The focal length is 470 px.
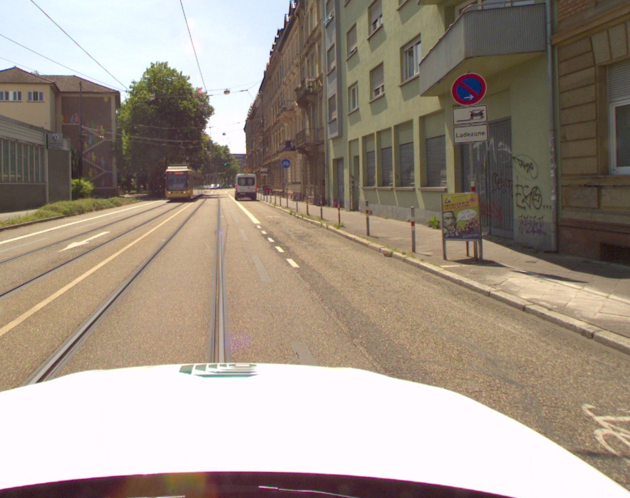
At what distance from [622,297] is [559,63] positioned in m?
5.16

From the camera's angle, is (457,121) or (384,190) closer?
(457,121)

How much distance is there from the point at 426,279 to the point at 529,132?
15.7ft

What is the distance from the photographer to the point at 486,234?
13.5 metres

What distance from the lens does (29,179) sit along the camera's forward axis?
29.5m

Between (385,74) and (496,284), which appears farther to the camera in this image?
(385,74)

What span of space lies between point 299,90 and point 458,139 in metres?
26.7

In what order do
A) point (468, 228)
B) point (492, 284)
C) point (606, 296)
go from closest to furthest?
point (606, 296)
point (492, 284)
point (468, 228)

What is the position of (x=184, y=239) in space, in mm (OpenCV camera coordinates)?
(-3813, -238, 13255)

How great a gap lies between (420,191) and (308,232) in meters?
4.05

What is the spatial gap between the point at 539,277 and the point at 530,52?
4854 millimetres

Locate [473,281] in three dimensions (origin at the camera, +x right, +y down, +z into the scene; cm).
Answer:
(227, 43, 806)

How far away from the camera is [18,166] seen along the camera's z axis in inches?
1097

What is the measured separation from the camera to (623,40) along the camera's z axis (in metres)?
8.65

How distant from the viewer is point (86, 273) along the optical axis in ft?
25.6

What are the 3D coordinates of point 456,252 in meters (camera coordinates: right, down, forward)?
(2.78, 0.00, 10.90)

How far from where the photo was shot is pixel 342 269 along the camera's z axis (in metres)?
9.15

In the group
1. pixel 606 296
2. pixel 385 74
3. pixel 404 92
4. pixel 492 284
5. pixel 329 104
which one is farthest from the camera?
pixel 329 104

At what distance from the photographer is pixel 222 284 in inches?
283

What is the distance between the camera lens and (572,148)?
10.0 meters

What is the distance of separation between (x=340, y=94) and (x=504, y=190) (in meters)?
14.8

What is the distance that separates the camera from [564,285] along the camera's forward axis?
306 inches

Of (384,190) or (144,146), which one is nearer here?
(384,190)
